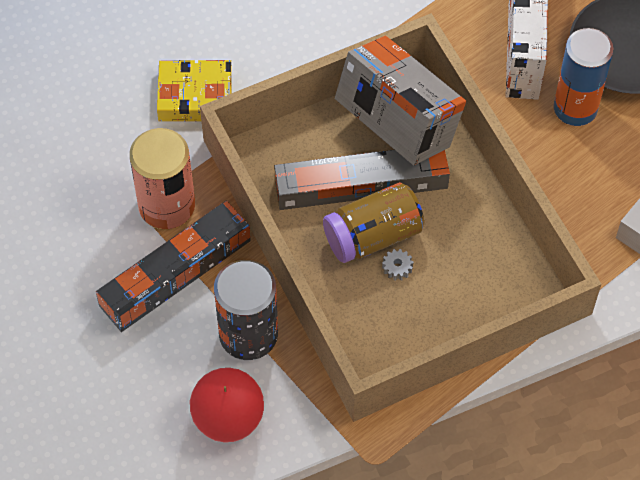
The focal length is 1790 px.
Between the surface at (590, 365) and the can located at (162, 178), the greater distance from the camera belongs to the surface at (590, 365).
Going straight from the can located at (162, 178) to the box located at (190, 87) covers 0.20 meters.
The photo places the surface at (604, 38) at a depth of 2.03 meters.
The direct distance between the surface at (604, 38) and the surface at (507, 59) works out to 0.16 meters.
